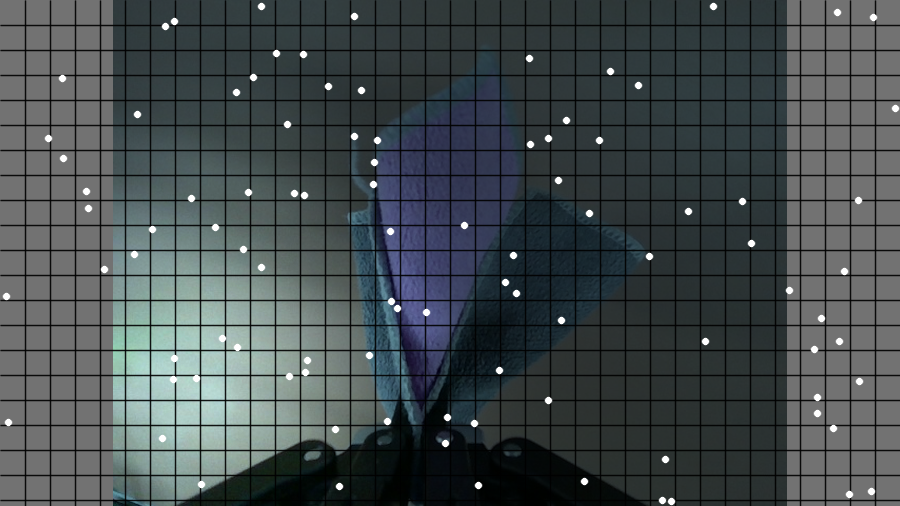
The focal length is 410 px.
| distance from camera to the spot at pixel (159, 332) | 56.7 cm |
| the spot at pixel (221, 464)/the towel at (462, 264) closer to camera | The towel at (462, 264) |
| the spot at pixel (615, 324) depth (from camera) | 43.0 cm |
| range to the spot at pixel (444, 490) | 8.8 cm |
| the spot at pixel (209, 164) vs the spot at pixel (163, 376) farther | The spot at pixel (163, 376) |
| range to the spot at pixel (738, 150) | 34.9 cm |
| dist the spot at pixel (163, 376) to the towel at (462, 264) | 63.0 cm |
